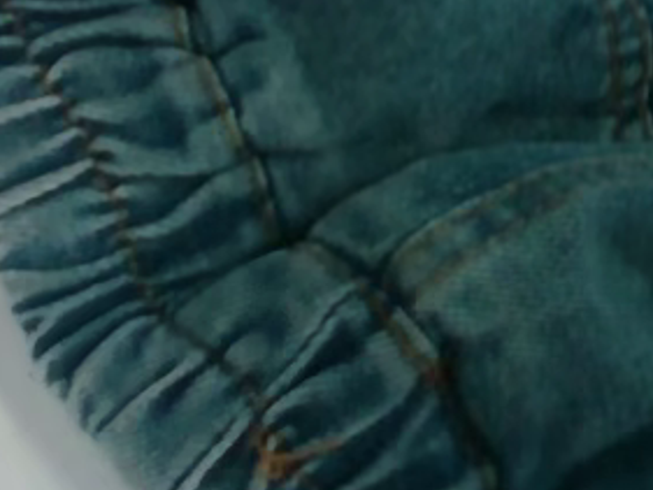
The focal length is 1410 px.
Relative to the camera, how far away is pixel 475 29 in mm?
226

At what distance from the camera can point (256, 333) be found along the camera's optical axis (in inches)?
8.24

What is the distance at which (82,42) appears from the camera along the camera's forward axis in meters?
0.22

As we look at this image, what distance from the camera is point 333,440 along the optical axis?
205 millimetres

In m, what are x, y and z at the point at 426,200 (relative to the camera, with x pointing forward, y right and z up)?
(0.218, 0.015, 0.007)

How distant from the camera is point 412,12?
0.23 meters

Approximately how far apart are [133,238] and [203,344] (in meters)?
0.02

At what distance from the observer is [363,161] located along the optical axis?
219 mm

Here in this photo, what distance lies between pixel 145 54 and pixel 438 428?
0.237 feet

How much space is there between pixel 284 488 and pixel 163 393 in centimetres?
2.2

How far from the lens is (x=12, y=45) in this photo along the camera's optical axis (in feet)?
0.70

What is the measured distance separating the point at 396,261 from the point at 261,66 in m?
0.04

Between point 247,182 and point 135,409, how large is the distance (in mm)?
39

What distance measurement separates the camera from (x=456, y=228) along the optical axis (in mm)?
216

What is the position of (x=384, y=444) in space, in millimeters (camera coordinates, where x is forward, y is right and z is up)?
(207, 8, -29)

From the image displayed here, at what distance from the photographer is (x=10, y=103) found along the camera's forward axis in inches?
8.37

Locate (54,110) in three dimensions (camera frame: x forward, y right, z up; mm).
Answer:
(213, -40, 20)

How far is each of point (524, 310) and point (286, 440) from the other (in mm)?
42
